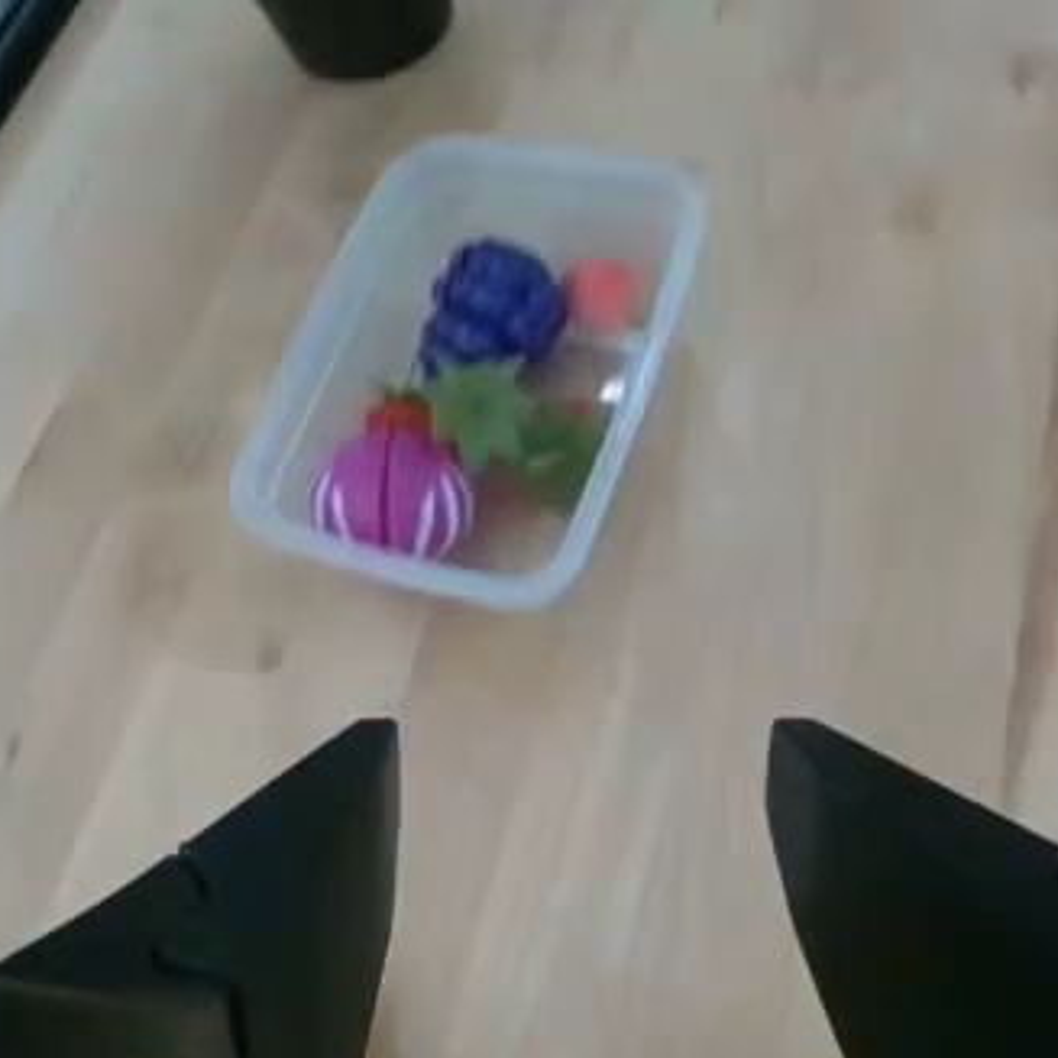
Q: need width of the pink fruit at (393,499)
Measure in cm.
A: Roughly 5.0 cm.
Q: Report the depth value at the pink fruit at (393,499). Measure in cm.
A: Roughly 33.2 cm.
